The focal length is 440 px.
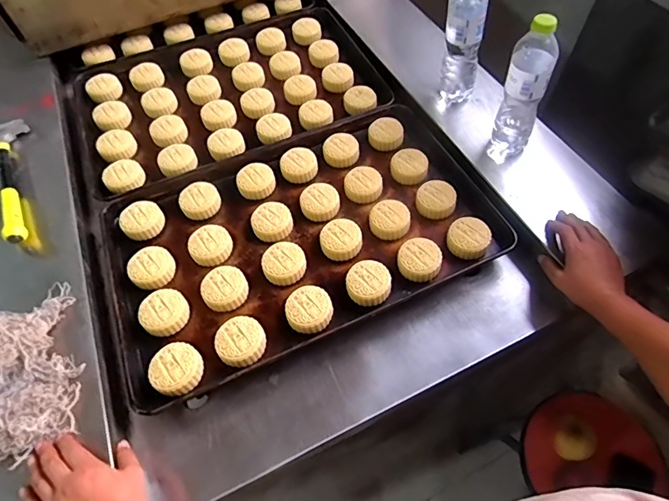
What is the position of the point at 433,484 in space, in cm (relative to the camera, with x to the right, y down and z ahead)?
(30.0, 70.6, 130.0)

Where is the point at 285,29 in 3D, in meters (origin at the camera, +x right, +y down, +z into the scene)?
(-0.111, -0.508, 1.018)

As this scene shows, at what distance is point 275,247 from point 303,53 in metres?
0.547

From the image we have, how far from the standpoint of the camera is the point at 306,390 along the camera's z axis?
62.0cm

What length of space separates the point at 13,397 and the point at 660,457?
114.4 cm

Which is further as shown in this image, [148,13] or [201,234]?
[148,13]

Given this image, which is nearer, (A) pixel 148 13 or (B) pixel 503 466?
(A) pixel 148 13

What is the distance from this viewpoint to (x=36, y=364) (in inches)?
23.10

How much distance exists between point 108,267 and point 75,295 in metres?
0.065

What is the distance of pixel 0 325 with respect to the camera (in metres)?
0.605

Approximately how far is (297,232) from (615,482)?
0.864 metres

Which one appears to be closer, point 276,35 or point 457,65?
point 457,65

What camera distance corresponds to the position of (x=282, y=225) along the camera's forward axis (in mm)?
732

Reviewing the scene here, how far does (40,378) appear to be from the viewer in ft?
1.884

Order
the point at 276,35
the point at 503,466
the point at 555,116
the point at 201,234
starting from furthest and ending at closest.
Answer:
1. the point at 555,116
2. the point at 503,466
3. the point at 276,35
4. the point at 201,234

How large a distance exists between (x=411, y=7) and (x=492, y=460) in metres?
1.307

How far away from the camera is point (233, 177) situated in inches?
31.65

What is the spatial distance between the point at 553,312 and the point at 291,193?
0.480 metres

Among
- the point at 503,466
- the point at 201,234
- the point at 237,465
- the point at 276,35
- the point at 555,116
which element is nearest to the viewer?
the point at 237,465

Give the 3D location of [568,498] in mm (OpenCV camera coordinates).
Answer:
(184, 195, 330)

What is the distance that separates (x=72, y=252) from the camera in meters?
0.741

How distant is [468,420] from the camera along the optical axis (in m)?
1.337

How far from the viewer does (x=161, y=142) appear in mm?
892
